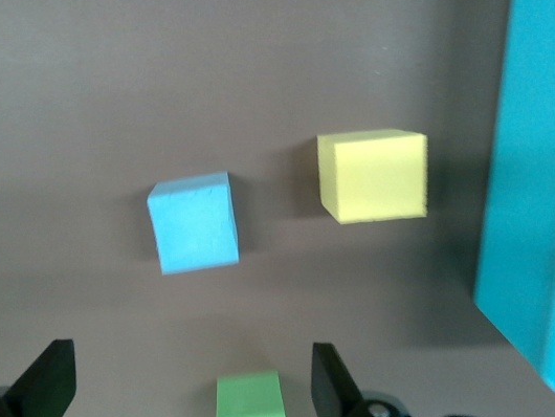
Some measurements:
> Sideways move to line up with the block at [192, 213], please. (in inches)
0.4 inches left
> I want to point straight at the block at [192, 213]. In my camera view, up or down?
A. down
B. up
B. up
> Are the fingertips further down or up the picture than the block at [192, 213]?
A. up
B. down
B. down
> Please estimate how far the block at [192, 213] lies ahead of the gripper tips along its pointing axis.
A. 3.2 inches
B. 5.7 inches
B. 5.7 inches
